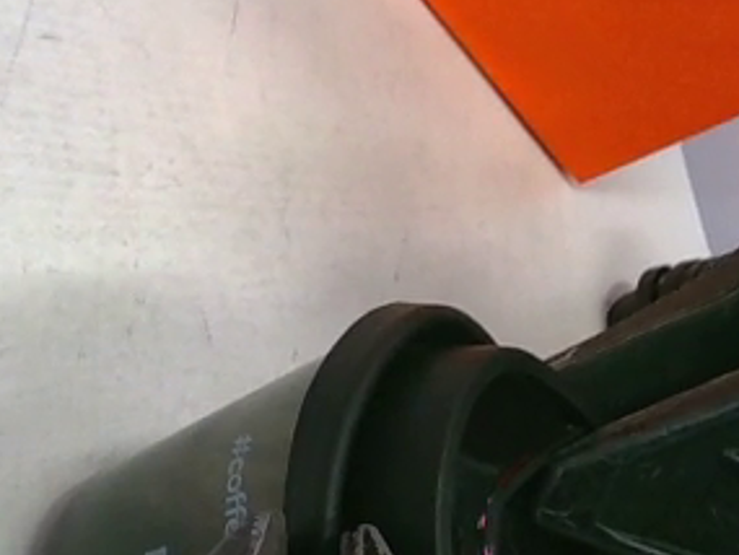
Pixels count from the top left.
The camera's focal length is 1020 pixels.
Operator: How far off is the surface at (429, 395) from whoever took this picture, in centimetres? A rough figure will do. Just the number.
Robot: 16
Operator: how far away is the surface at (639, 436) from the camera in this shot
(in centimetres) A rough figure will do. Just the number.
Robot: 18
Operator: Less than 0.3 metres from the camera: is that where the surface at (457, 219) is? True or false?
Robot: False.
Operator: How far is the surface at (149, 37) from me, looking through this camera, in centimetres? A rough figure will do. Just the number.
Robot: 29
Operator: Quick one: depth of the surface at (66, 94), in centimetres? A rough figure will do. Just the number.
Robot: 26
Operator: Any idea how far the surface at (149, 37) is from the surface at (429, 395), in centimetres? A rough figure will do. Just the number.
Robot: 17
